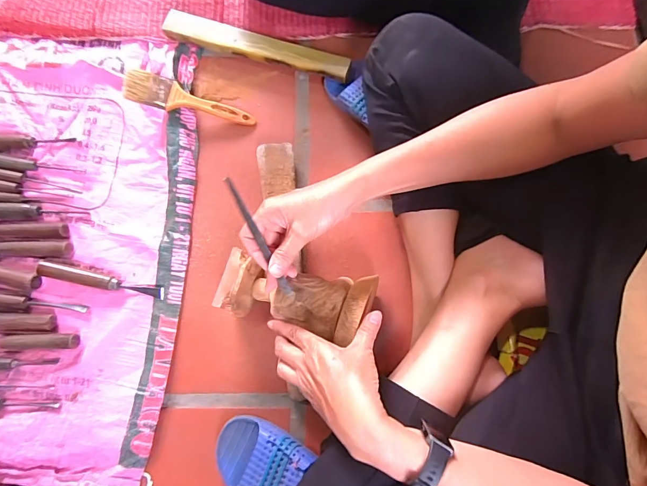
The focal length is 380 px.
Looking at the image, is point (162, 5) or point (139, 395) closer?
point (139, 395)

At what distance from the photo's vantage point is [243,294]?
0.448 m

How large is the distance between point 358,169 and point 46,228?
442 mm

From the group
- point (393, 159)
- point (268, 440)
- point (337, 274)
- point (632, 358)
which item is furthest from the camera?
point (337, 274)

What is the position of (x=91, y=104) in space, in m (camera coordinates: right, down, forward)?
(-0.342, -0.203, 0.558)

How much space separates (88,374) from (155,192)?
25.7 cm

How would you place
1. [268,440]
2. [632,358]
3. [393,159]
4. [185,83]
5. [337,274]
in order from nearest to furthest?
[632,358] < [393,159] < [268,440] < [337,274] < [185,83]

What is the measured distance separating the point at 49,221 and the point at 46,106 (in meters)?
0.179

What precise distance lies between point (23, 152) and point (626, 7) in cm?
92.9

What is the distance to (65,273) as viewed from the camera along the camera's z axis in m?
0.490

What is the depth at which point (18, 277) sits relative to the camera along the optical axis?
502 mm

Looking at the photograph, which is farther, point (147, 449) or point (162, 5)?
point (162, 5)

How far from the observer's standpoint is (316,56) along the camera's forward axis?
0.549 metres

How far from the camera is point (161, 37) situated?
0.582m

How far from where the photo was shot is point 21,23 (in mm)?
575

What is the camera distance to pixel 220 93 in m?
0.571

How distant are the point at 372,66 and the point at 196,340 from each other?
410 mm

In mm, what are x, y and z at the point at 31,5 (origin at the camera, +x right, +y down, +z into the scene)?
(-452, -366, 587)

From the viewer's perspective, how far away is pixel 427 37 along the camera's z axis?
17.38 inches

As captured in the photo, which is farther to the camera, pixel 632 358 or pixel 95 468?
pixel 95 468

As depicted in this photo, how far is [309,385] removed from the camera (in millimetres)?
369

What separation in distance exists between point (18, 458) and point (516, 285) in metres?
0.620

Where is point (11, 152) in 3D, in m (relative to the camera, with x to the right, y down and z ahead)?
(-0.447, -0.129, 0.538)
